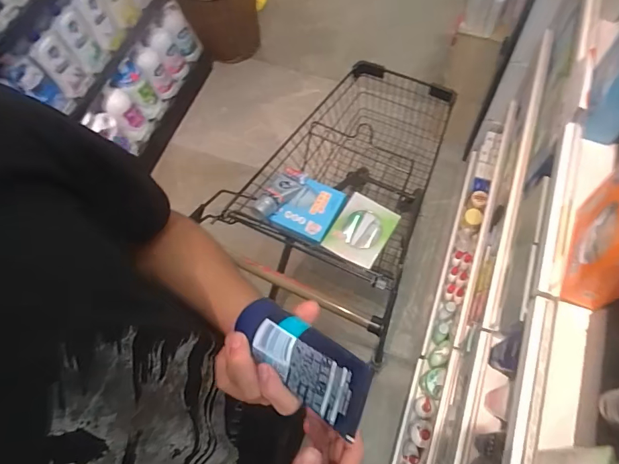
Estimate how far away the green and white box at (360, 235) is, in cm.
102.0
